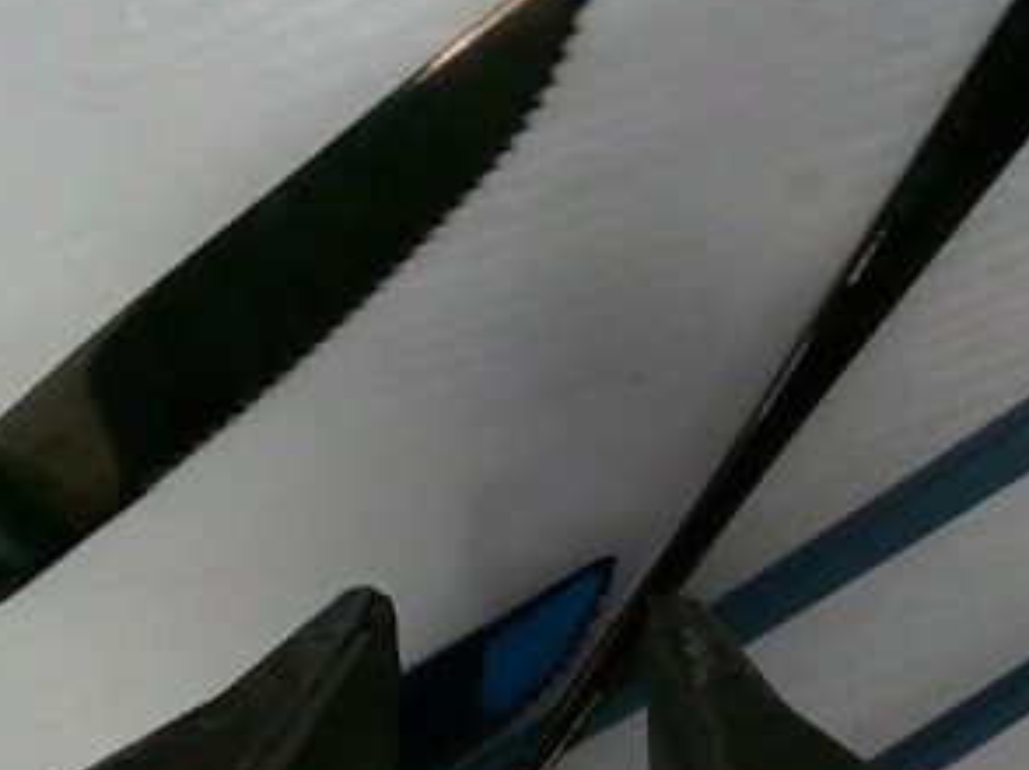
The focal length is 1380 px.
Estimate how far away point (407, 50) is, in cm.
15.8
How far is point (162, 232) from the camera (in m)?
0.169
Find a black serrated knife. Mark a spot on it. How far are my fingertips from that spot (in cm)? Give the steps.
Where the fingertips would meet: at (519, 623), depth ≈ 14.9 cm
Black serrated knife: at (187, 358), depth ≈ 17.3 cm
Ahead = object depth - fingertip depth = 17.3 - 14.9 = 2.4 cm
Right of the fingertips ≈ -4.3 cm
Down from the fingertips ≈ -3.1 cm
Distance = sqrt(ahead^2 + right^2 + down^2) = sqrt(2.4^2 + (-4.3)^2 + (-3.1)^2) = 5.8 cm
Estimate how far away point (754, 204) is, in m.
0.163
